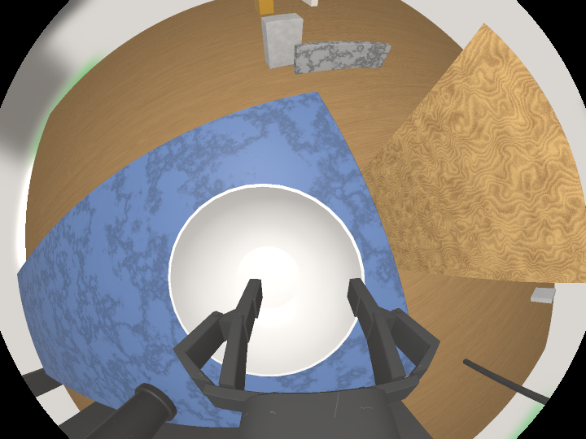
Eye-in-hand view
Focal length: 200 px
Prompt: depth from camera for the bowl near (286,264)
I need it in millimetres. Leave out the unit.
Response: 233

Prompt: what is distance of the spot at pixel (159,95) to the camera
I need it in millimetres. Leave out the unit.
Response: 1244

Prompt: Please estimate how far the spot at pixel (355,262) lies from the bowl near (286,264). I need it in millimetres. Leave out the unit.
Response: 88

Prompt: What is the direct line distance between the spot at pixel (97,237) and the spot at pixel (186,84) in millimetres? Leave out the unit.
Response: 1710

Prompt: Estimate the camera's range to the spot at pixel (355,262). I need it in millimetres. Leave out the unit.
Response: 177

